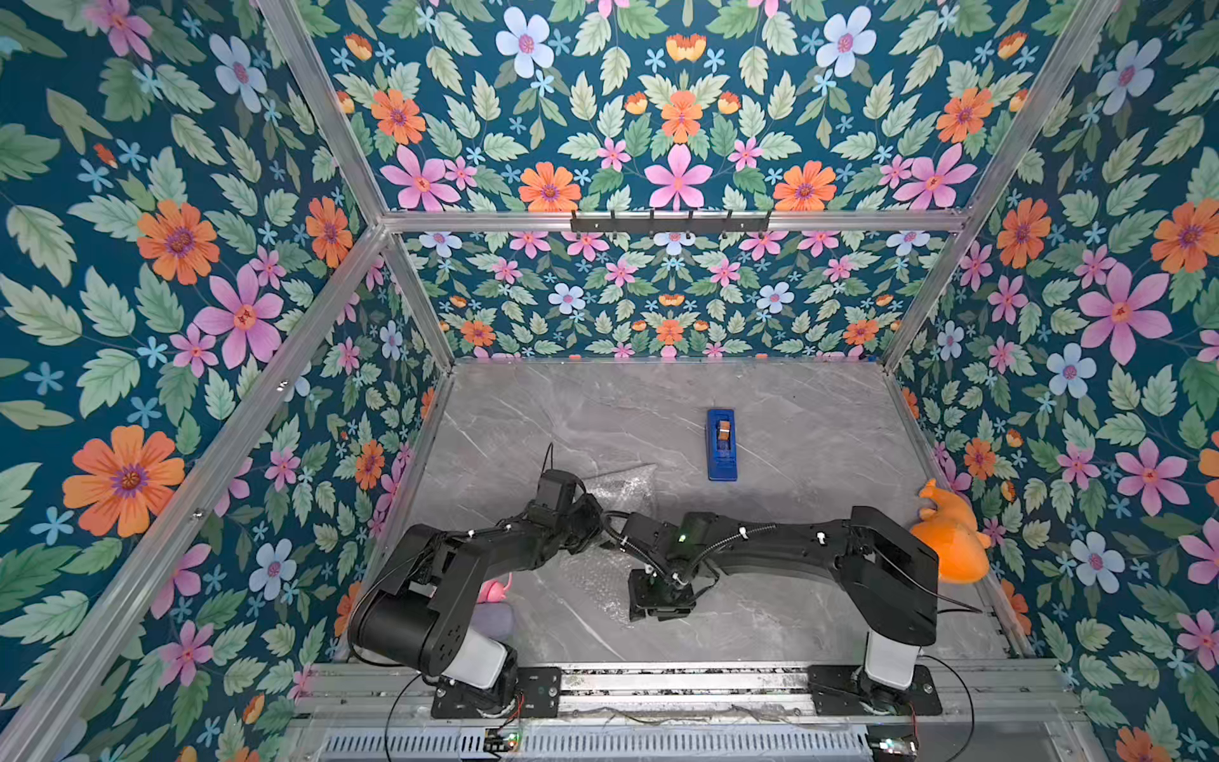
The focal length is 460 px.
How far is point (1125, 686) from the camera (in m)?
0.672
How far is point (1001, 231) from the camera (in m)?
0.892
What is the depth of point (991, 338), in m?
0.920
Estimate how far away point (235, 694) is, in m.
0.641
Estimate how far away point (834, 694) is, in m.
0.729
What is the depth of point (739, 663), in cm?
78.3
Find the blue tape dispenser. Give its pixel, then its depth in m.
(720, 423), 1.011 m
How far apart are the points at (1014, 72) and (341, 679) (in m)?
1.506
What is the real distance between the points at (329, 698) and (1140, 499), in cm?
126.6
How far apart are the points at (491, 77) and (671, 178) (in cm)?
34.7
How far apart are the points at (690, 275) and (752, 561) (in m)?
0.720
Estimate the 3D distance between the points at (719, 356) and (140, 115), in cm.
107.7
